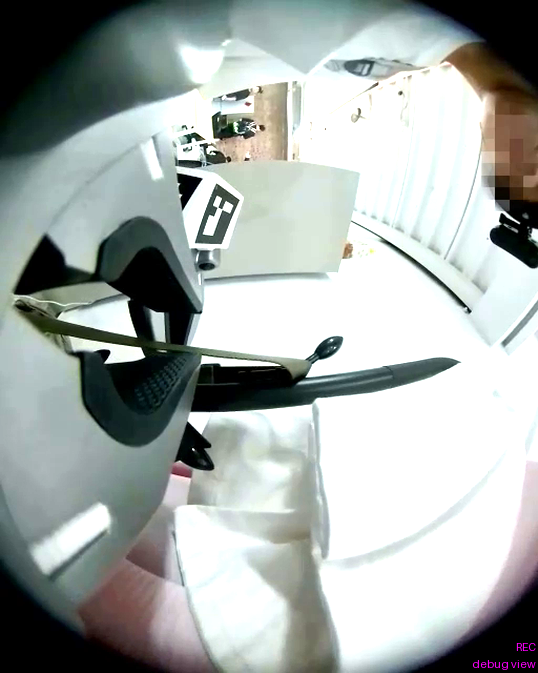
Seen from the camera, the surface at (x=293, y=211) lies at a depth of 0.44 m.
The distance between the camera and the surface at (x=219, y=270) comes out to 0.58 m.
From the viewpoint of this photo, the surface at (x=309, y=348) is 0.43 m away.
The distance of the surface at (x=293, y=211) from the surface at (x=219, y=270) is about 0.35 m.
